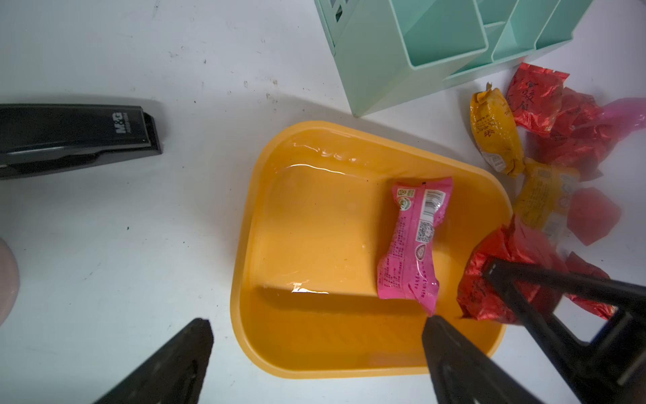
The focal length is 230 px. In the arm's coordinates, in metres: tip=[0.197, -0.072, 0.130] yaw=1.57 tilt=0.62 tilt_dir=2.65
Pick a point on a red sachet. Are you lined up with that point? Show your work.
Red sachet: pixel (535, 93)
Spot straight below the gripper: (278, 267)
Offset right in the picture: about 0.322 m
Offset up in the picture: about 0.191 m
Picture right, in the arm's axes = (cos(yaw), sin(yaw)) = (cos(1.57), sin(1.57)) = (0.001, 1.000)
Picture up, in the arm's axes = (-sin(yaw), cos(yaw)) = (-1.000, 0.001)
Move = offset right * picture right + offset up * picture up = 0.322 * (0.001, 1.000) + 0.191 * (-1.000, 0.001) = (-0.191, 0.322) m
New position = tip + move = (0.197, -0.072) + (-0.191, 0.322) = (0.006, 0.250) m
Length of the move = sqrt((-0.191)^2 + 0.322^2) = 0.374 m
Lined up (within 0.02 m)? 0.374 >= 0.02, so no
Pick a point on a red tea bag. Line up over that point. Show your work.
Red tea bag: pixel (516, 243)
Spot straight below the gripper: (278, 267)
Offset right in the picture: about 0.154 m
Offset up in the picture: about 0.025 m
Picture right, in the arm's axes = (cos(yaw), sin(yaw)) = (cos(1.57), sin(1.57)) = (0.001, 1.000)
Picture up, in the arm's axes = (-sin(yaw), cos(yaw)) = (-1.000, 0.001)
Move = offset right * picture right + offset up * picture up = 0.154 * (0.001, 1.000) + 0.025 * (-1.000, 0.001) = (-0.025, 0.154) m
New position = tip + move = (0.197, -0.072) + (-0.025, 0.154) = (0.172, 0.082) m
Length of the move = sqrt((-0.025)^2 + 0.154^2) = 0.156 m
Lined up before moving (within 0.02 m)? 0.156 >= 0.02, so no
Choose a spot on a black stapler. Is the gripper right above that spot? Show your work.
Black stapler: pixel (52, 138)
Spot straight below the gripper: (278, 267)
Offset right in the picture: about -0.142 m
Offset up in the picture: about 0.088 m
Picture right, in the arm's axes = (cos(yaw), sin(yaw)) = (cos(1.57), sin(1.57)) = (0.001, 1.000)
Picture up, in the arm's axes = (-sin(yaw), cos(yaw)) = (-1.000, 0.001)
Move = offset right * picture right + offset up * picture up = -0.142 * (0.001, 1.000) + 0.088 * (-1.000, 0.001) = (-0.088, -0.142) m
New position = tip + move = (0.197, -0.072) + (-0.088, -0.142) = (0.109, -0.214) m
Length of the move = sqrt((-0.088)^2 + (-0.142)^2) = 0.167 m
Lined up (within 0.02 m)? 0.167 >= 0.02, so no
